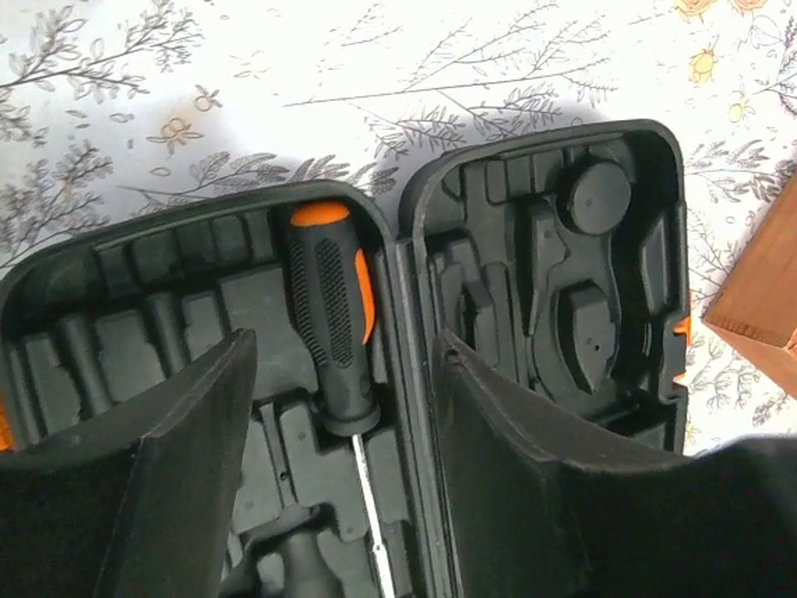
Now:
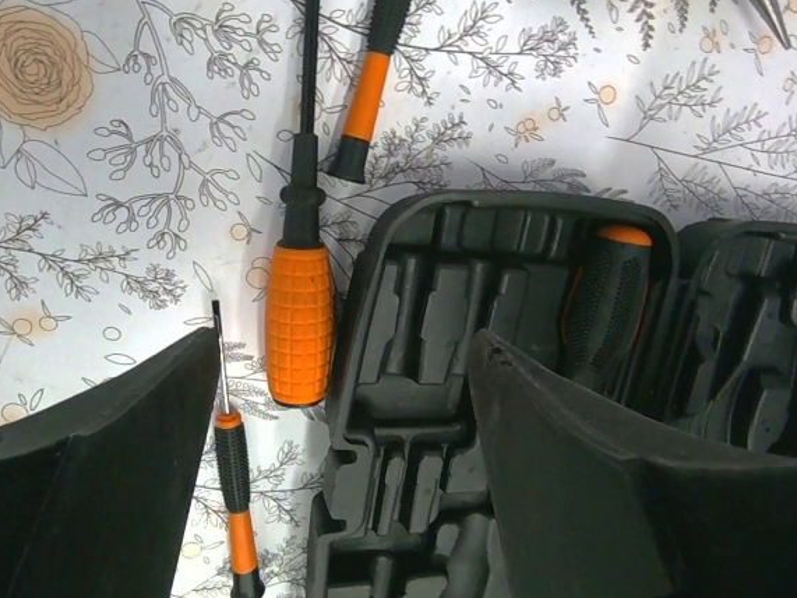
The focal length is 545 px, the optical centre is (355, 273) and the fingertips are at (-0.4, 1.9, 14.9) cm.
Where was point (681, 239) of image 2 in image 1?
[405, 191]
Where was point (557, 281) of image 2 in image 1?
[274, 282]
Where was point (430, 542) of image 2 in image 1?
[256, 580]
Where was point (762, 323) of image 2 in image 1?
[542, 245]
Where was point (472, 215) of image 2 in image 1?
[140, 245]
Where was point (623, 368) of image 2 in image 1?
[387, 346]
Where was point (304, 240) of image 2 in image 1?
out of view
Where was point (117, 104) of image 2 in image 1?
out of view
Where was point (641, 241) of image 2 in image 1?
[333, 216]
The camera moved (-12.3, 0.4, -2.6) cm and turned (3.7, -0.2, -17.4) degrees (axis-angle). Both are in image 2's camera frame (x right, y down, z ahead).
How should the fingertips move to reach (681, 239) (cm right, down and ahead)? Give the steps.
Match in image 1: (405, 191)
Lens distortion: small
Corrected for the turn = (405, 191) rotated by (-3.7, 0.2, 17.4) degrees = (423, 245)
Shift in x = 423 - 681 = -258 px
Pixels from centre = 423 - 355 = 68 px
Depth = (focal length * move right - pixels from centre * move ahead) / shift = (545 * (-12.3) - 68 * (-2.6)) / (-258) = (-6703.5 - (-176.8)) / (-258) = -6526.7 / (-258) = 25.3 cm
Right of the camera ≈ 15.4 cm
Down from the camera ≈ -1.6 cm
Offset = (right, down, depth) - fingertips = (15.4, -1.6, 25.3) - (-0.4, 1.9, 14.9) = (15.8, -3.5, 10.4) cm
Between the fingers? no
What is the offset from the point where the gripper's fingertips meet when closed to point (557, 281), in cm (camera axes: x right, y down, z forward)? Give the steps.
Match in image 1: (274, 282)
Lens distortion: small
Corrected for the turn = (274, 282) rotated by (-3.7, 0.2, 17.4) degrees = (271, 292)
Shift in x = 271 - 557 = -286 px
Pixels from centre = 271 - 355 = -84 px
Depth = (focal length * move right - pixels from centre * move ahead) / shift = (545 * (-12.3) - (-84) * (-2.6)) / (-286) = (-6703.5 - 218.4) / (-286) = -6921.9 / (-286) = 24.2 cm
Right of the camera = (x - centre x) * depth / focal length = (557 - 355) * 24.2 / 545 = 9.0 cm
Down from the camera = (y - centre y) * depth / focal length = (281 - 273) * 24.2 / 545 = 0.4 cm
Offset = (right, down, depth) - fingertips = (9.0, 0.4, 24.2) - (-0.4, 1.9, 14.9) = (9.4, -1.5, 9.3) cm
Between the fingers? no
